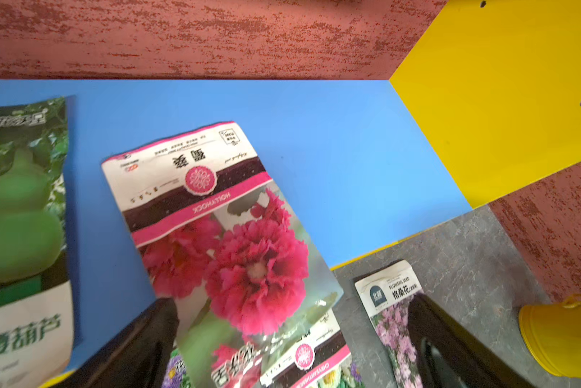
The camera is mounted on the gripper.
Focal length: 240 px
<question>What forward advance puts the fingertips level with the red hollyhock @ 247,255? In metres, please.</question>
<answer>approx. 0.070 m</answer>
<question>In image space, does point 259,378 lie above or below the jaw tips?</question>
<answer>below</answer>
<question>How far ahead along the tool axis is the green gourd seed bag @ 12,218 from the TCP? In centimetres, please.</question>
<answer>approx. 5.4 cm</answer>
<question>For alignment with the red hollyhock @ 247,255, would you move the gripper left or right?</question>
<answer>left</answer>
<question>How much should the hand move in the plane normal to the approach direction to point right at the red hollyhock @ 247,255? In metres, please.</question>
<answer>0.032 m left / 0.044 m down</answer>
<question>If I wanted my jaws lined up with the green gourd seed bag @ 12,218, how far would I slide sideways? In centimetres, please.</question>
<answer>16.6 cm left</answer>
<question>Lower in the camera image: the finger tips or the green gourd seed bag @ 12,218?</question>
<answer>the finger tips</answer>
